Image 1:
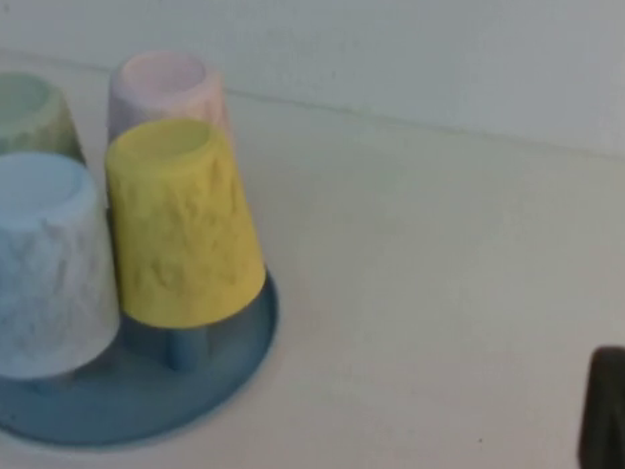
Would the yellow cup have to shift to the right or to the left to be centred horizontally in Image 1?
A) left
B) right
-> B
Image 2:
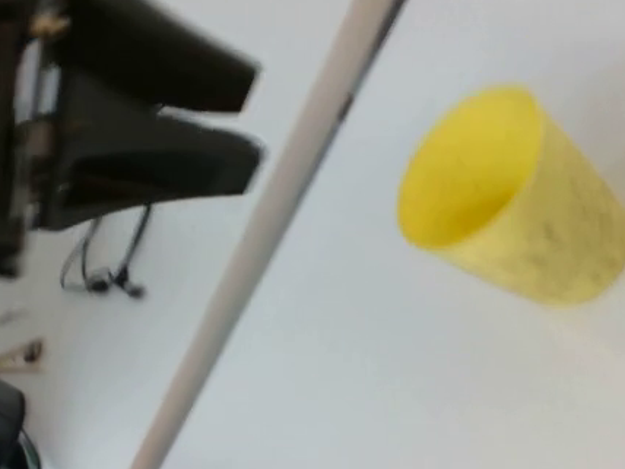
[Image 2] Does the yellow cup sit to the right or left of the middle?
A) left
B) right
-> B
